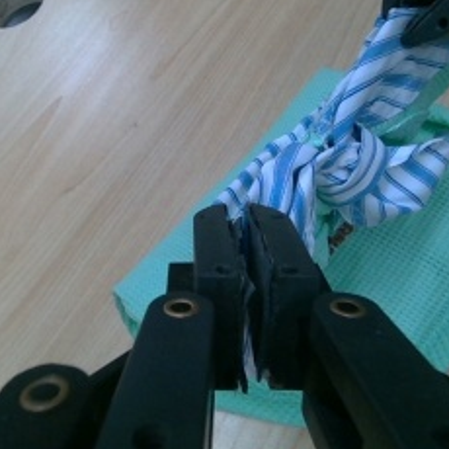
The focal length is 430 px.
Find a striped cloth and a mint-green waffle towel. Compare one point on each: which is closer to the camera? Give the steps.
Striped cloth: pixel (328, 168), depth ≈ 11.4 cm
Mint-green waffle towel: pixel (426, 262), depth ≈ 18.5 cm
Compare the depths: 11.4 < 18.5
Closer to the camera: striped cloth
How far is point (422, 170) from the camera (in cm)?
13.0
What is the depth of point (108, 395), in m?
0.065
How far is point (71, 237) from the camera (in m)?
0.231
